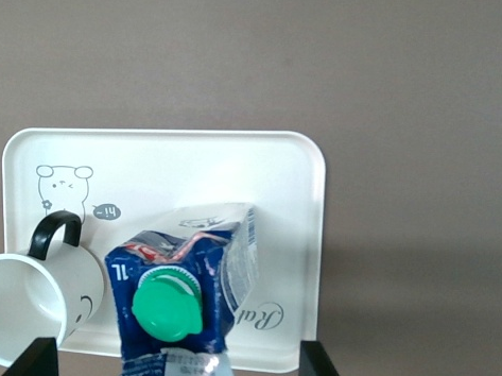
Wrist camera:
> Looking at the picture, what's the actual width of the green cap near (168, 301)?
1.2 inches
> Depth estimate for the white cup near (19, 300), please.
15.2 inches
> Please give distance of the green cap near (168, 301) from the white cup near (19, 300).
10.4 inches
